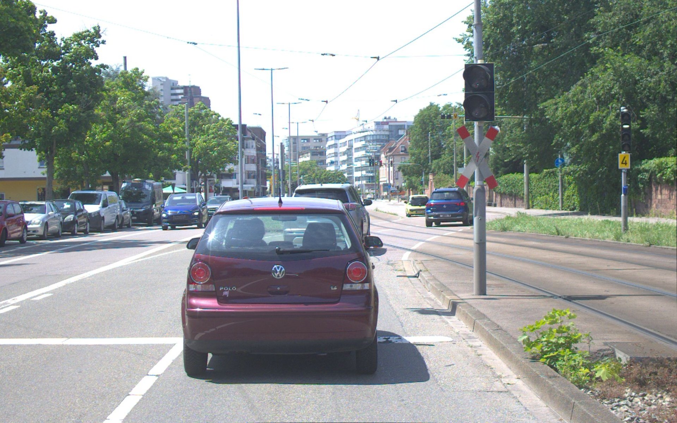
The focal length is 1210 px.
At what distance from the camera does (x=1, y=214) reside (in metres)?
38.9

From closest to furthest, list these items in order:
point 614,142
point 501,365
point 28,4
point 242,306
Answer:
point 242,306, point 501,365, point 28,4, point 614,142

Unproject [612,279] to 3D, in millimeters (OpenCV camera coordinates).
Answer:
(4331, 1117, 18928)

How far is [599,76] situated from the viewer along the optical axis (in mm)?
54875

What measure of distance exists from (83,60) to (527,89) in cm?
2211

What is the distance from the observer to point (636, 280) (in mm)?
18572

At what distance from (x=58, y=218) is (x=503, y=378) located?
3705cm

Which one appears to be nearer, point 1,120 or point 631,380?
point 631,380

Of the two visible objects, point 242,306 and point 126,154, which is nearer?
point 242,306

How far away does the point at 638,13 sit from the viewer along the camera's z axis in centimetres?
5569

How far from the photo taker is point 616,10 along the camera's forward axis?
55.8m

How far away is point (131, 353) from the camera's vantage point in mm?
11556

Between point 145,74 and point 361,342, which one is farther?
point 145,74

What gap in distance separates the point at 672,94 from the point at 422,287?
3683cm

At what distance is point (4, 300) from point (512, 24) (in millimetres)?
46011

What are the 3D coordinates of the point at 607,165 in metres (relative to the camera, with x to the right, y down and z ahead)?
(12.53, -1.90, 55.90)

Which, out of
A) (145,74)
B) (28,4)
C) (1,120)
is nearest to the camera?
(28,4)

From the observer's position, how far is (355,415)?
8.43 meters

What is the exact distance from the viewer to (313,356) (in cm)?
919

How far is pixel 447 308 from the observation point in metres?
15.7

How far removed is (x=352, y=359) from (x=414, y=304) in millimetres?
7020

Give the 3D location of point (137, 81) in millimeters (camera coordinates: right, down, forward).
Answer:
(-12305, -7708, 74883)

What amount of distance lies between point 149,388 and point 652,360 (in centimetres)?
400
